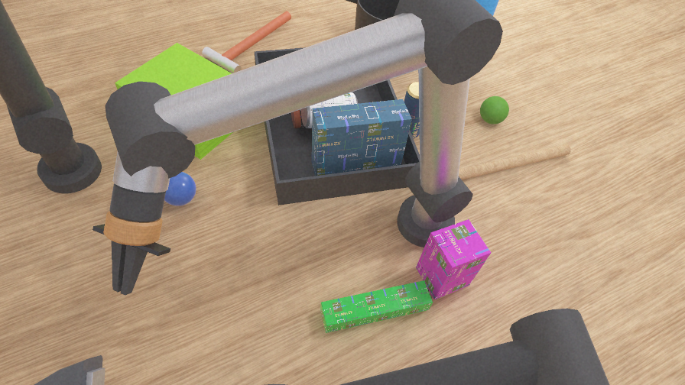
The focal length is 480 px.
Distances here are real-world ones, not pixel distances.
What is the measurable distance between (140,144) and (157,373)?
42.1 cm

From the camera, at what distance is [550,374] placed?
1.232ft

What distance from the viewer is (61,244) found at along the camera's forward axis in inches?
35.17

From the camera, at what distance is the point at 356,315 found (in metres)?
0.816

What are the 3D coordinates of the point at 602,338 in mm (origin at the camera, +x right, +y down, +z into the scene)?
(469, 265, 861)

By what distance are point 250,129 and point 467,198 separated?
20.55 inches

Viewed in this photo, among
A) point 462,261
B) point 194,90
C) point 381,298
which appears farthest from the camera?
point 381,298

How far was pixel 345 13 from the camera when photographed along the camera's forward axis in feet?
4.544

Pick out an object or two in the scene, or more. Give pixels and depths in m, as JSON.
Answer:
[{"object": "ball", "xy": [494, 110], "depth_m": 1.111}, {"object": "box", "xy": [358, 136], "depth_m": 0.930}]

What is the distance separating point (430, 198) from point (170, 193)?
0.489 m

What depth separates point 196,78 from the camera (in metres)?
1.054

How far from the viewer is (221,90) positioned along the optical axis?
1.815 feet

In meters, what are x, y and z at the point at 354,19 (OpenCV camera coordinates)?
(0.034, -0.498, 1.371)

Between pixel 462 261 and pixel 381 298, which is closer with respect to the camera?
pixel 462 261

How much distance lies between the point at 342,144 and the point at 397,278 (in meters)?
0.280

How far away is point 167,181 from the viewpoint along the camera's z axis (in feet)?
1.994

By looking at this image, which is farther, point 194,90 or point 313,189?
point 313,189

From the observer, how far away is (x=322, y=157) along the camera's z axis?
955mm
